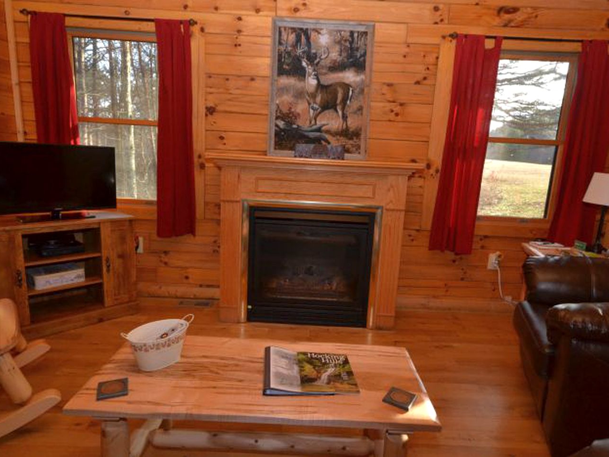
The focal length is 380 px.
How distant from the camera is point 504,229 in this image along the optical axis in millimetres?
2934

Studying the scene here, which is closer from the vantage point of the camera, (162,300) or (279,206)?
(279,206)

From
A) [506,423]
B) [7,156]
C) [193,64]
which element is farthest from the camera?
[193,64]

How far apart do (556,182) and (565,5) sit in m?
1.26

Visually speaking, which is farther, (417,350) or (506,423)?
(417,350)

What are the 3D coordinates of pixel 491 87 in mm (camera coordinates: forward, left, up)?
(2646, -1335, 1008)

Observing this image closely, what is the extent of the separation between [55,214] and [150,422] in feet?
5.36

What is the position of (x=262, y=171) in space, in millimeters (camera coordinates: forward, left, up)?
(2547, 282, 386)

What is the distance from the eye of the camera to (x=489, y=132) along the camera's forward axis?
9.16 ft

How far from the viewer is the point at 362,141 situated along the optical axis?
281 centimetres

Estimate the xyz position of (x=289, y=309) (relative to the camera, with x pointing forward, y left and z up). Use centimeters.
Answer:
(275, 11, -59)

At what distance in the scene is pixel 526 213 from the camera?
299 cm

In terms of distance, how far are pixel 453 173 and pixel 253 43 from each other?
5.71 ft

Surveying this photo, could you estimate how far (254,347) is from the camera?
1496mm

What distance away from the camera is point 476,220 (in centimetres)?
298

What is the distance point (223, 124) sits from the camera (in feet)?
9.37

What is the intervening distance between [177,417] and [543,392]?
1.56 m

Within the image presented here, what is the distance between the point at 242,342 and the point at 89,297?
1.88m

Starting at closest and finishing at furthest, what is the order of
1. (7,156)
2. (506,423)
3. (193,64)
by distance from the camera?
(506,423) → (7,156) → (193,64)

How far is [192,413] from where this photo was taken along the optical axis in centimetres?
111

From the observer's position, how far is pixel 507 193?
2.97 meters

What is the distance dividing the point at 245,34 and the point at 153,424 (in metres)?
2.50

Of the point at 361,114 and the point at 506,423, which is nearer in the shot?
the point at 506,423
